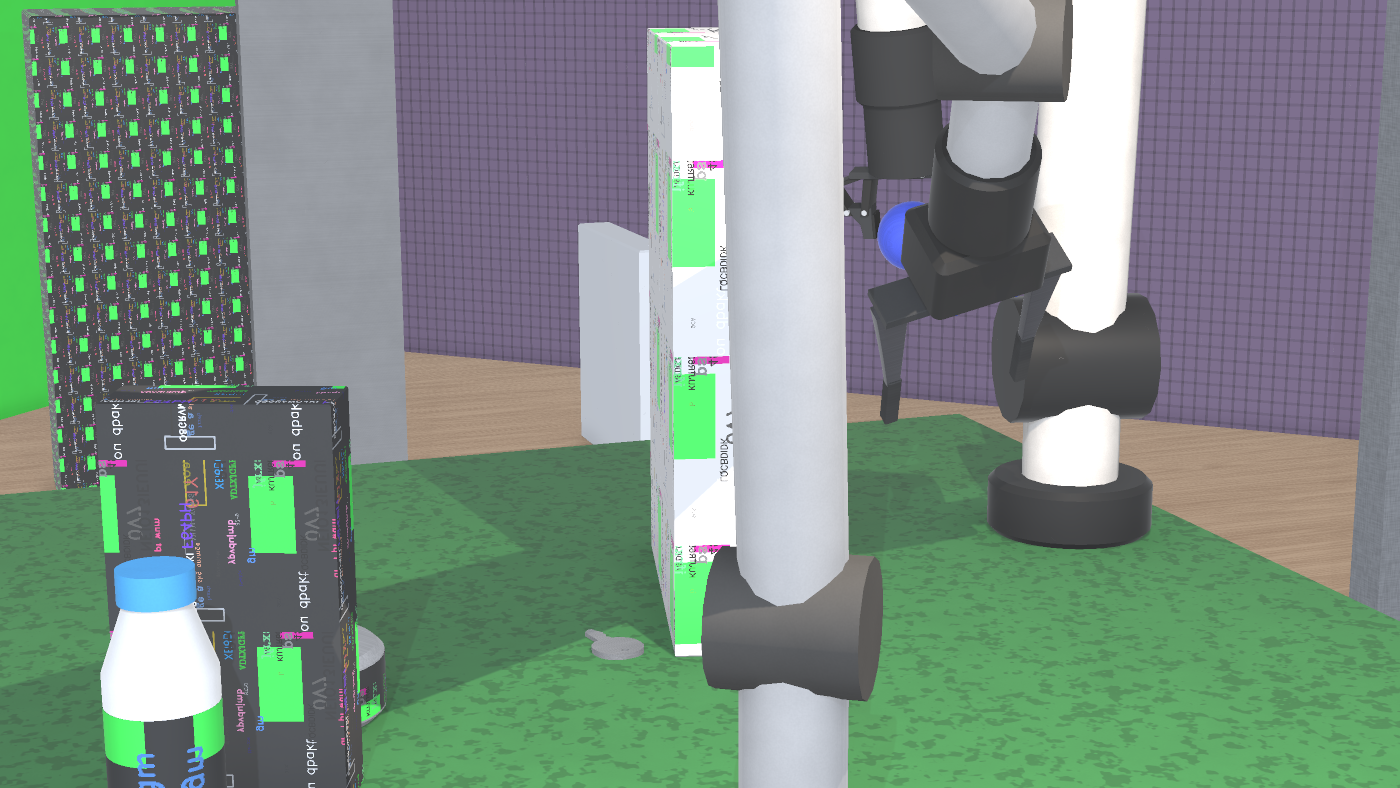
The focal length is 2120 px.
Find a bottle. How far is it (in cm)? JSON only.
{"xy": [161, 683], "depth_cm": 79.7}
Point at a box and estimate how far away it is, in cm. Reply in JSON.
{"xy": [252, 557], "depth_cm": 88.3}
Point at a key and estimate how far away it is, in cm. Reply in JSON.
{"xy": [614, 646], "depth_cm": 111.0}
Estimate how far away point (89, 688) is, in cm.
106.1
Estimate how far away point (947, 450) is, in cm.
154.0
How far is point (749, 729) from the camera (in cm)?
77.7
